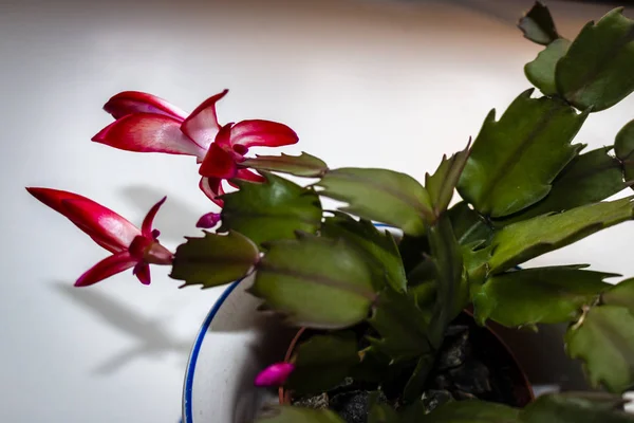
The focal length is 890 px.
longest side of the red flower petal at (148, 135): 1.3 inches
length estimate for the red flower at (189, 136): 2.5 inches
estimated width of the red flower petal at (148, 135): 0.5 inches
